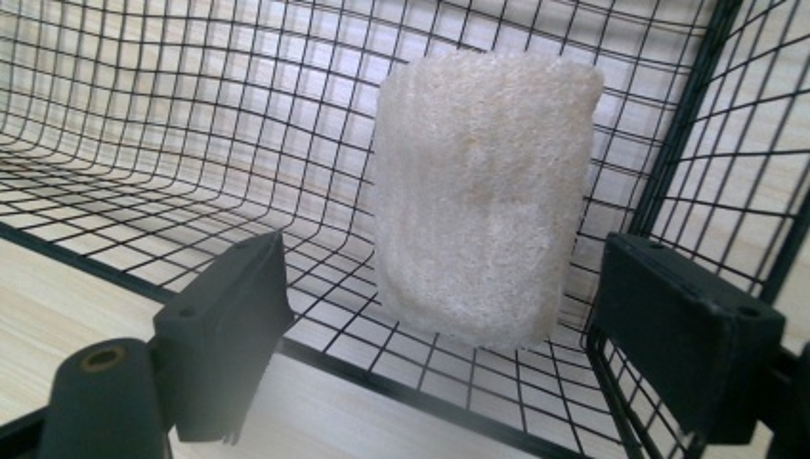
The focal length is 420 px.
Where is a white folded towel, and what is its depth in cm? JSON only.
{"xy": [478, 192], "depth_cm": 10.7}
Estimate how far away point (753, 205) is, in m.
0.144
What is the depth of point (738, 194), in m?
0.145
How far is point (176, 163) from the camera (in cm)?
20.4
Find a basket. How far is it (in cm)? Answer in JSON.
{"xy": [144, 115], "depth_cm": 20.6}
